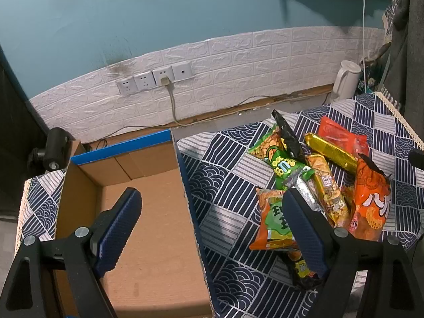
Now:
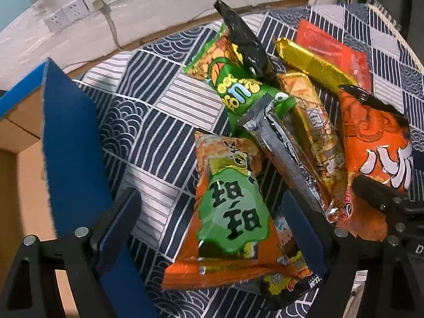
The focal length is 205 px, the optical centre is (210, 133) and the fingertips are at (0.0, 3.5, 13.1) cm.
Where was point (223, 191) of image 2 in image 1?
[279, 209]
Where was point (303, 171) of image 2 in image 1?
[319, 209]
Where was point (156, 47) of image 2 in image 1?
[230, 133]
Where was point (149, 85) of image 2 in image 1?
[227, 157]
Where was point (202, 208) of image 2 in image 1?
[267, 219]
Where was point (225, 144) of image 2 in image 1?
[277, 192]
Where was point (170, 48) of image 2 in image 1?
[239, 135]
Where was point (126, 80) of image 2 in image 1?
[210, 152]
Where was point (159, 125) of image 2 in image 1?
[234, 183]
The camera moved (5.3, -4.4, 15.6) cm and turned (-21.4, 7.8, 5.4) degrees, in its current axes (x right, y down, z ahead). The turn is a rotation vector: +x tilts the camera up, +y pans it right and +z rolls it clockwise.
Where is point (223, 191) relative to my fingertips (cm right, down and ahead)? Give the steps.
Match in image 1: (279, 209)
Lens distortion: too large to triangulate
Depth by eye ≈ 13.3 cm
Right of the camera = (x - centre x) * depth / focal length = (223 - 210) * 13.3 / 205 = 0.8 cm
Down from the camera = (y - centre y) * depth / focal length = (191 - 133) * 13.3 / 205 = 3.8 cm
Offset = (right, down, depth) - fingertips = (0.8, 3.8, 13.3) - (0.0, 3.5, 13.1) = (0.8, 0.3, 0.2) cm
Would closing now pinch that exact spot? yes
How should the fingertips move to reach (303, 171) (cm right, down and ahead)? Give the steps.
Match in image 1: (319, 209)
Lens distortion: too large to triangulate
Depth by eye ≈ 17.0 cm
Right of the camera ≈ 8.5 cm
Down from the camera ≈ 3.4 cm
Offset = (right, down, depth) - fingertips = (8.5, 3.4, 17.0) - (0.0, 3.5, 13.1) = (8.5, -0.1, 3.9) cm
Would closing now pinch that exact spot? no
